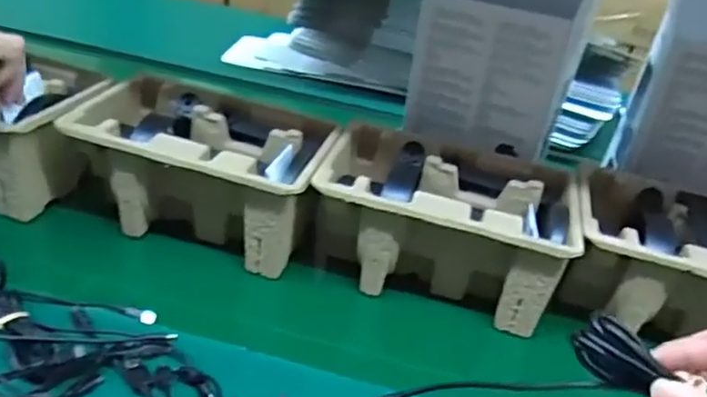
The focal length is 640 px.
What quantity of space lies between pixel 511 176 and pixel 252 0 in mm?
1626

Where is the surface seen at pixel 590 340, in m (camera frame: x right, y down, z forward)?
(0.111, 0.066, 0.296)

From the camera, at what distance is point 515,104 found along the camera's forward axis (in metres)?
0.65

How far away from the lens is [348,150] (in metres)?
0.63

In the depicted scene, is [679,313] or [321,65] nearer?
[679,313]

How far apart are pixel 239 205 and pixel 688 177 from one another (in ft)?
1.60

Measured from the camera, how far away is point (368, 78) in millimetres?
1006

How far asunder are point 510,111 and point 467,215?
188mm

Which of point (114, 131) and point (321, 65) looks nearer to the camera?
point (114, 131)

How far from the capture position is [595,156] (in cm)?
86.2

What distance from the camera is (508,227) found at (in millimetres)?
513

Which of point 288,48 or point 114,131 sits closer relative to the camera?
point 114,131

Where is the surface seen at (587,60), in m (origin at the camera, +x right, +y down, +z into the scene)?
(0.344, -0.204, 0.933)

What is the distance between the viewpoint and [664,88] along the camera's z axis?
25.87 inches

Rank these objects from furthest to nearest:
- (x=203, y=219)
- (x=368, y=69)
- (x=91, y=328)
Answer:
(x=368, y=69)
(x=203, y=219)
(x=91, y=328)

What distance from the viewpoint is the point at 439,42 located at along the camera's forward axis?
0.65 m

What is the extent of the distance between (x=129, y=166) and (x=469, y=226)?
299mm

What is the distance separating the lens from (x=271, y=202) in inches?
20.97

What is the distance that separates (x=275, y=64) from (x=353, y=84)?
0.420 ft

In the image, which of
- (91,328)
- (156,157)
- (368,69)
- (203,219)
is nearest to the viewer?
(91,328)

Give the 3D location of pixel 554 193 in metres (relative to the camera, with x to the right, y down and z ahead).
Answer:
(0.187, -0.005, 0.590)

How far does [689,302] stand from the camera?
1.745 feet

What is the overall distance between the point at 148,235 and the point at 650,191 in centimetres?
47.9
